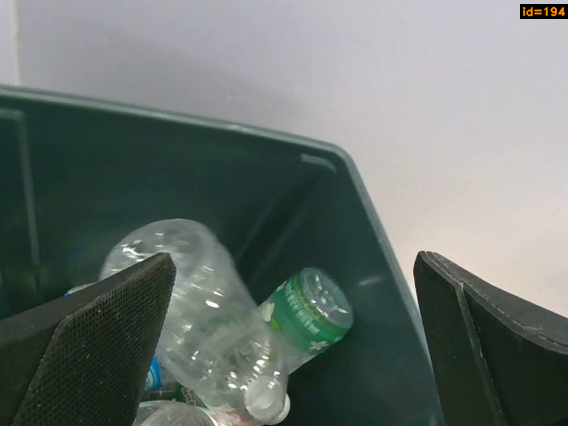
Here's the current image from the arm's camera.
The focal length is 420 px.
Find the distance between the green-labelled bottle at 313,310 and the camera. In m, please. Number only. 0.327
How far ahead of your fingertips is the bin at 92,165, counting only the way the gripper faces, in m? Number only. 0.162
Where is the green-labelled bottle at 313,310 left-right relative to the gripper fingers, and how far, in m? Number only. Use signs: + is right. 0.008
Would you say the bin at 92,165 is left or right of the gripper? left
